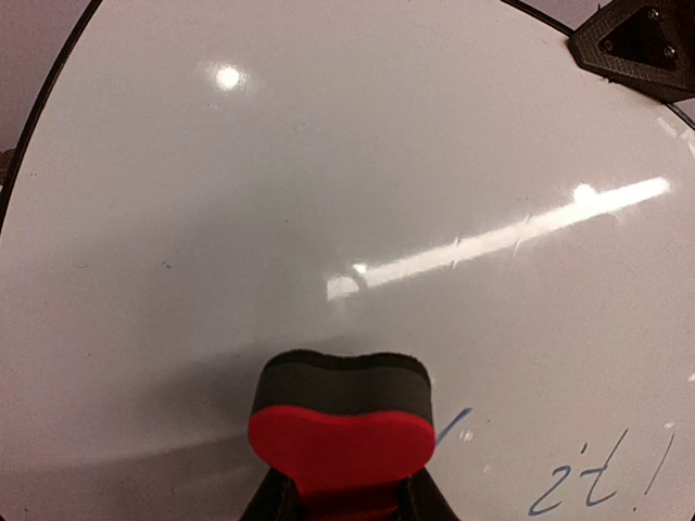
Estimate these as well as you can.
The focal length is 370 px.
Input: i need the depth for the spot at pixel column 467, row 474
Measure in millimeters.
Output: 111 mm
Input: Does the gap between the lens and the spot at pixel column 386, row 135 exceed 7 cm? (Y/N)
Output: Y
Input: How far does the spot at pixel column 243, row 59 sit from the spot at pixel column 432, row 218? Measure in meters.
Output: 0.082 m
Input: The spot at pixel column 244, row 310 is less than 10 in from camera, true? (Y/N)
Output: Y
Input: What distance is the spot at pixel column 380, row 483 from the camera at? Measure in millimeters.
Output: 70 mm
